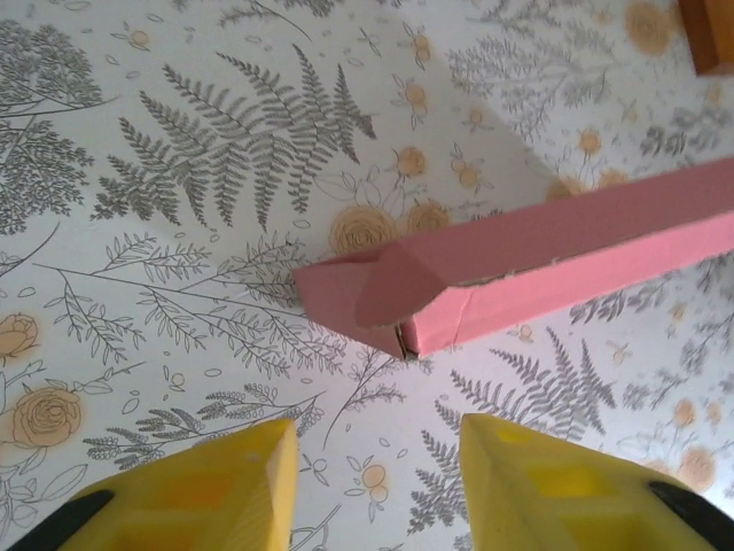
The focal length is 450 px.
### Which direction and how far sideways to align the fingertips with the pink paper box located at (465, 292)? Measure in millimetres. Return JSON. Count right as positive.
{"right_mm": 21}

### Work out how much the end effector should move sideways and vertically to point at the wooden block located at (707, 17). Measure in millimetres. Return JSON. Count right and up as positive.
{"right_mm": 256, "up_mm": 102}

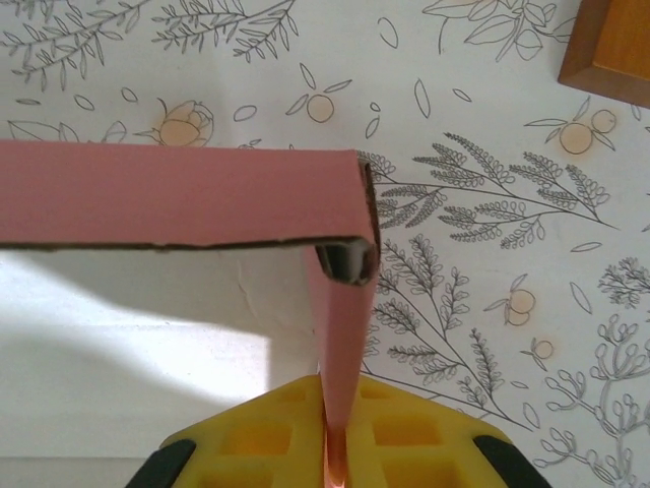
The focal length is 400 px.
### Which direction and how far sideways to align the fingertips with the wooden block located at (605, 63)? Measure in millimetres. Return JSON. Positive means right.
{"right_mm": 83}

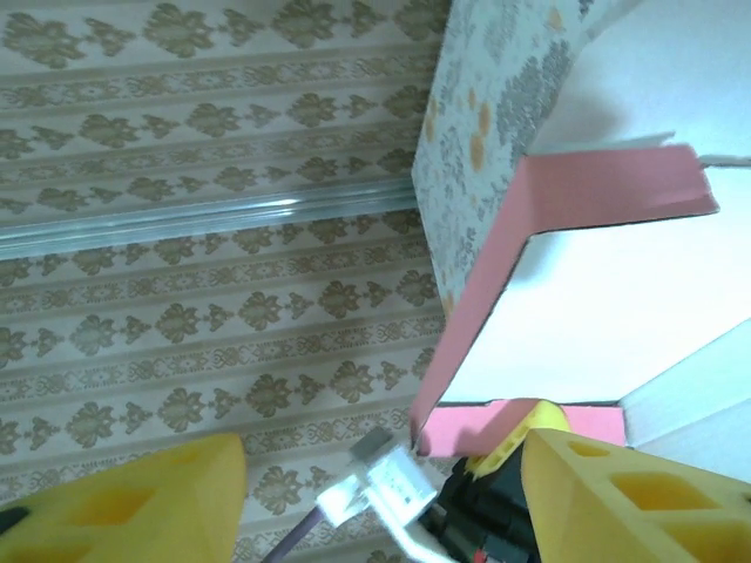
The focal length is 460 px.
### Which direction and how far sideways to align the fingertips with the paper box located at (611, 270)? Measure in millimetres. Return JSON. Positive means right.
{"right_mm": 81}

